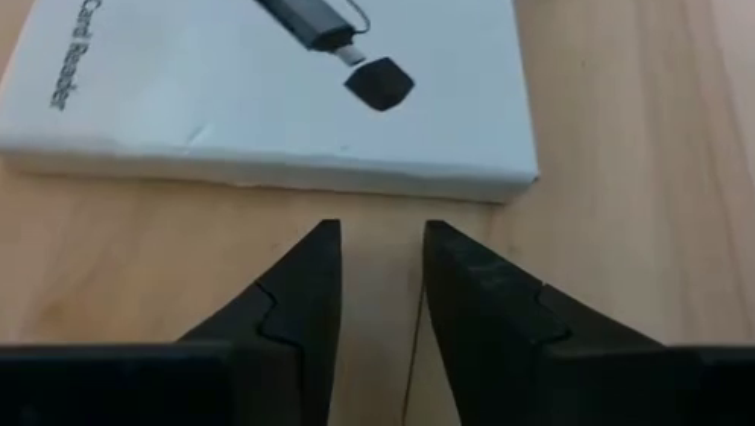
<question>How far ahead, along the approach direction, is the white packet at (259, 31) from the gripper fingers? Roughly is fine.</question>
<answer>Around 2 cm to go.</answer>
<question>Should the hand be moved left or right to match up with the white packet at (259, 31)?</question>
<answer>Pretty sure it's left.</answer>
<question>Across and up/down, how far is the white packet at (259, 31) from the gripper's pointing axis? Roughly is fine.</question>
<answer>It's 3 cm to the left and 4 cm up in the gripper's frame.</answer>
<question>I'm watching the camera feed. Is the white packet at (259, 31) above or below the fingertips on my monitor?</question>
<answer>In the image, the white packet at (259, 31) is above the fingertips.</answer>
